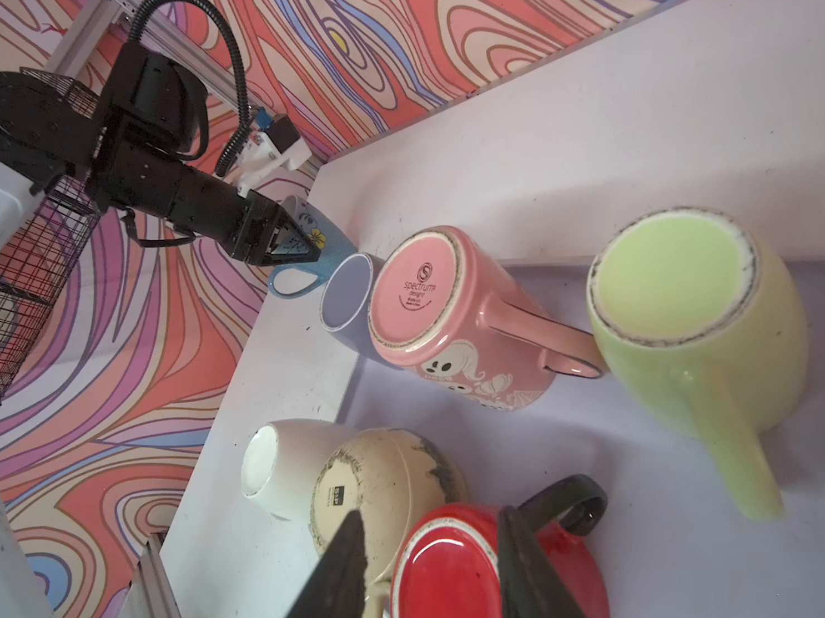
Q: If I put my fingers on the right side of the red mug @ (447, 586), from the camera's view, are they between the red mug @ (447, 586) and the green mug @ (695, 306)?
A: yes
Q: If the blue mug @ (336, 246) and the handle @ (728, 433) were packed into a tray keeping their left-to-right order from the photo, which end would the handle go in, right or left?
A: right
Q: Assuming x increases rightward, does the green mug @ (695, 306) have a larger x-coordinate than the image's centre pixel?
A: yes
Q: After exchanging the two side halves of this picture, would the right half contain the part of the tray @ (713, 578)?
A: no
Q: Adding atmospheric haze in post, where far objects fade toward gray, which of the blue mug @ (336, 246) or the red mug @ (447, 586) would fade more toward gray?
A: the blue mug
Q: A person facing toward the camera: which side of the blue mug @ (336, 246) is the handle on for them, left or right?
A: left
